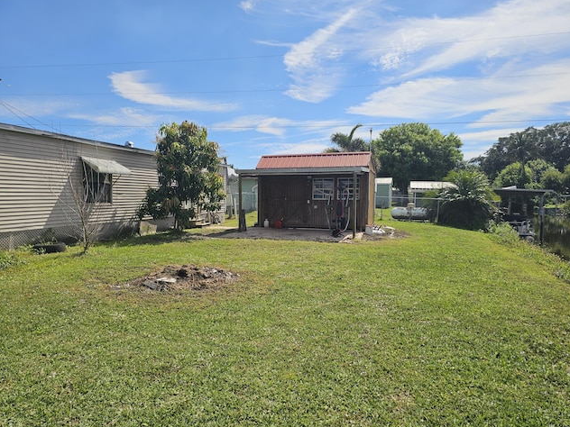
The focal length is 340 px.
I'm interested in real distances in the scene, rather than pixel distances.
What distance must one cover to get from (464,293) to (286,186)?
912cm

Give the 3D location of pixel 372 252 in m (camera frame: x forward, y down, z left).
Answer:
(8.48, 0.98, -2.18)

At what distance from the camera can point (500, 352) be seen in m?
3.42

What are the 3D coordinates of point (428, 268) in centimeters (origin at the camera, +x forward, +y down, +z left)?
(689, 113, -293)

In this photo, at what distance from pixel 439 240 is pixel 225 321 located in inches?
354

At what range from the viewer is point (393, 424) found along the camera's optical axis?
7.94 ft

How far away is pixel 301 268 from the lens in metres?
6.82

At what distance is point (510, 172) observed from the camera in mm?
41477

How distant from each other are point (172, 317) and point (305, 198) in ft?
31.7

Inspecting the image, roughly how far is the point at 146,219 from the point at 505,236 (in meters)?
14.0

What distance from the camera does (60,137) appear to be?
9.02 meters

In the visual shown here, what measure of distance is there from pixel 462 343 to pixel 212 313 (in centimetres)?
292

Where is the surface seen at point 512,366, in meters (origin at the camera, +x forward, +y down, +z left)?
(3.18, 1.44, -2.14)

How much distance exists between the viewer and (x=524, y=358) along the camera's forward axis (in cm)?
331

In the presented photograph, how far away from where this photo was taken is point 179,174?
11.1 metres

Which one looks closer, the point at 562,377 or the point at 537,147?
the point at 562,377

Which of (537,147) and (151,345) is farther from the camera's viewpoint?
(537,147)

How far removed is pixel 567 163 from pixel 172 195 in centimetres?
6101

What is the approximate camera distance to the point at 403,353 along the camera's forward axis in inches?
133

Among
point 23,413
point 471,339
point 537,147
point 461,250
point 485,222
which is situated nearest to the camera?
point 23,413

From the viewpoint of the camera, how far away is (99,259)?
7328 millimetres

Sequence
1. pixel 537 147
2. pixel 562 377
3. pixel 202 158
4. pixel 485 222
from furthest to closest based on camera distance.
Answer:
1. pixel 537 147
2. pixel 485 222
3. pixel 202 158
4. pixel 562 377
